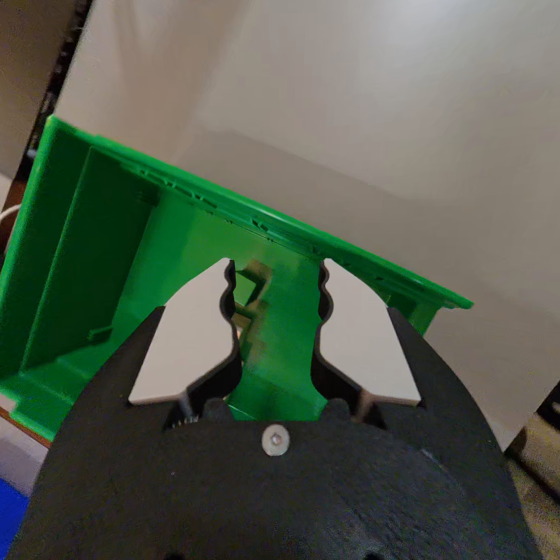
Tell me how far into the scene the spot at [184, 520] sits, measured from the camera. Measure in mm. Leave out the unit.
40
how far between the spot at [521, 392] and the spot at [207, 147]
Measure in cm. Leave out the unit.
38.9
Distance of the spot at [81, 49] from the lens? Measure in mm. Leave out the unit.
251
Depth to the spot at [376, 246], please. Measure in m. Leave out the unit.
0.228
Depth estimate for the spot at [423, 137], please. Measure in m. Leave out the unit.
0.215
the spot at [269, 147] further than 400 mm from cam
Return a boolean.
false
